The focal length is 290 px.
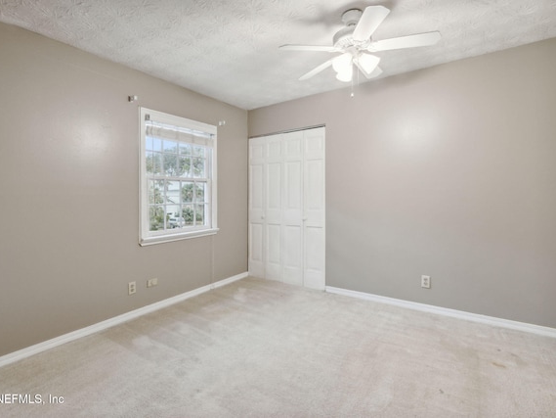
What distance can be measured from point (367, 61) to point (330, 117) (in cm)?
152

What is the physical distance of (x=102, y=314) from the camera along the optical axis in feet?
9.25

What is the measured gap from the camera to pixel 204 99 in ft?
12.7

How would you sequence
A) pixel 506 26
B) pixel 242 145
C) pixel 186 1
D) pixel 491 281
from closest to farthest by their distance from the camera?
1. pixel 186 1
2. pixel 506 26
3. pixel 491 281
4. pixel 242 145

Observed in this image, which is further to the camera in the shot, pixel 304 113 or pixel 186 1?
pixel 304 113

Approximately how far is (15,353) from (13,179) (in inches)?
53.8

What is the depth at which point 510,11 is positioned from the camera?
87.5 inches

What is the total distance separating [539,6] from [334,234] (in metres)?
2.72

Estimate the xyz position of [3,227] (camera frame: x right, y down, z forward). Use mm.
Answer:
(-2119, 142, 2200)

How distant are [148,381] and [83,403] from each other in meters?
0.38

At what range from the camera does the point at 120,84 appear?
2.95 metres

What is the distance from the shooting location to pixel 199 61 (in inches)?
114

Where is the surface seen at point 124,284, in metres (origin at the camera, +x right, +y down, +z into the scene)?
(-1.60, 0.78, 3.02)

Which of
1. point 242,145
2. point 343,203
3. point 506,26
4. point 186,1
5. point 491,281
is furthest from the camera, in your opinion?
point 242,145

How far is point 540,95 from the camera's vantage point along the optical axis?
272 centimetres

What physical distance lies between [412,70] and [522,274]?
232cm

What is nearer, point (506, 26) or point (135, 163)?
point (506, 26)

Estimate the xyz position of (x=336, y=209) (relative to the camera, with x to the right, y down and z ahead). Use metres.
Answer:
(0.76, 0.00, 3.86)

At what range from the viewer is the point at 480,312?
3.01 m

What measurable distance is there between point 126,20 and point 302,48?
1.36m

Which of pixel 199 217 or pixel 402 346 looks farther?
pixel 199 217

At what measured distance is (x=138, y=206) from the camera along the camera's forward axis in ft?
10.3

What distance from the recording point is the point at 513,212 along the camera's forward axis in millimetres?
2845
